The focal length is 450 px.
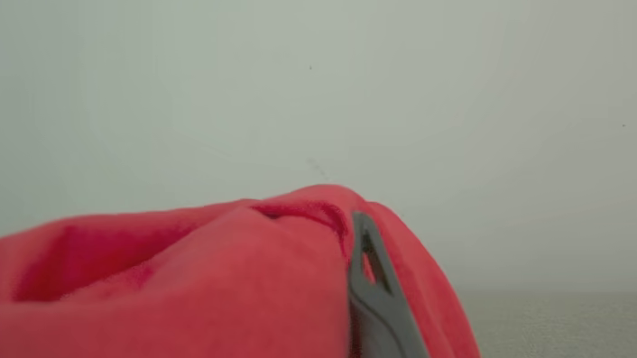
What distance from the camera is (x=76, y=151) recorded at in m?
0.75

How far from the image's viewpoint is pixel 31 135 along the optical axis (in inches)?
29.24

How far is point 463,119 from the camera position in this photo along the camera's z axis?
28.67 inches

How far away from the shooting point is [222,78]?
718mm

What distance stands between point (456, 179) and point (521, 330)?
341mm

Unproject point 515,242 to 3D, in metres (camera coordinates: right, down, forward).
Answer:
(0.362, 0.116, 0.789)

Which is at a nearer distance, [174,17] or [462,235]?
[174,17]

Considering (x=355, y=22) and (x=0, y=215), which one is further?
(x=0, y=215)

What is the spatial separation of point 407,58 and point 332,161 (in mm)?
207

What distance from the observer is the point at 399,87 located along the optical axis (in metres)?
0.72

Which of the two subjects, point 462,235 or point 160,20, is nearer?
point 160,20

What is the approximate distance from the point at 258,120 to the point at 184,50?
0.15m

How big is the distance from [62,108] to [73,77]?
0.06 metres

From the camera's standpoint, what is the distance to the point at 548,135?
2.405 ft

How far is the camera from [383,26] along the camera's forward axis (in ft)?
2.27

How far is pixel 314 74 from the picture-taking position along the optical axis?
714 mm

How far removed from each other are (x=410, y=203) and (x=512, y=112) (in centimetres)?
22.9

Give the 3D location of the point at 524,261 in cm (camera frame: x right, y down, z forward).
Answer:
(38.5, 15.4, 79.9)

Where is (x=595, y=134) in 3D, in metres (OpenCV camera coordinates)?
(0.474, -0.077, 0.730)

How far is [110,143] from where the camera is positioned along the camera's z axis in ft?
2.44

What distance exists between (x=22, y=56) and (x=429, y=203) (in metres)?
0.69
